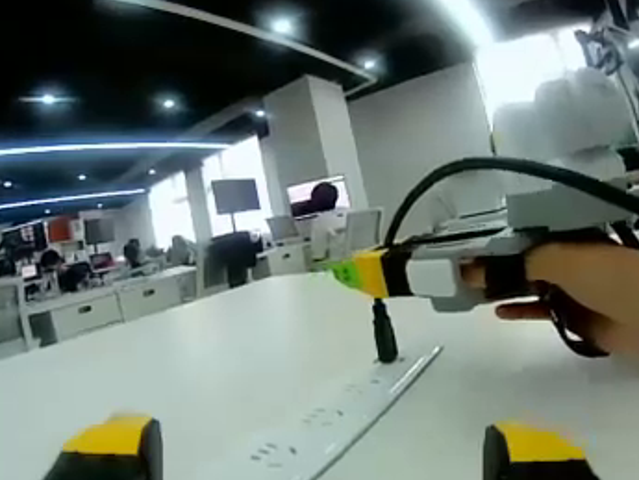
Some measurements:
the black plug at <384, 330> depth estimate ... 0.29 meters
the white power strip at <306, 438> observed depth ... 0.20 meters
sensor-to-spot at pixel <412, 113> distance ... 5.22 meters
